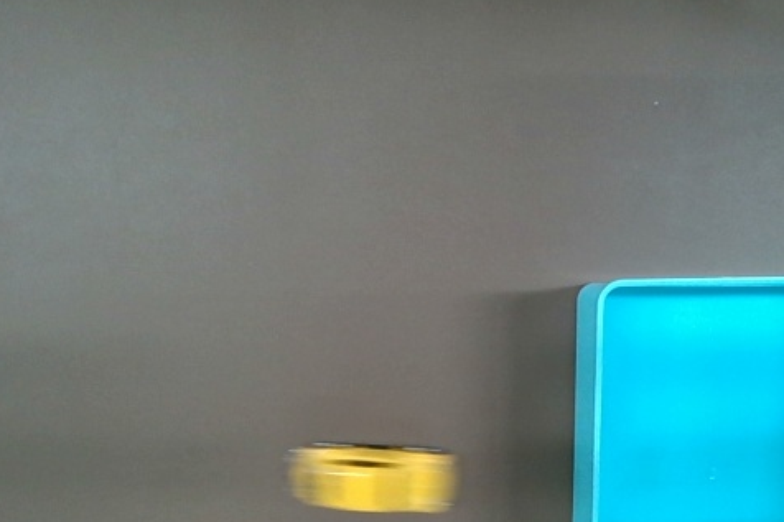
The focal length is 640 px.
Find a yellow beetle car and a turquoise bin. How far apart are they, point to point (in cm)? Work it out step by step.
Yellow beetle car: pixel (406, 470), depth ≈ 46.4 cm
Turquoise bin: pixel (774, 424), depth ≈ 50.0 cm
Gap across the image ≈ 28.9 cm
Depth gap = 50.0 − 46.4 = 3.6 cm
Straight-line distance = √(gap across the image² + depth gap²) = √(28.9² + 3.6²) = 29.1 cm
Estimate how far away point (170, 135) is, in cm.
44.3
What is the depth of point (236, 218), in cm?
45.5
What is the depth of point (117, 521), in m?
0.491
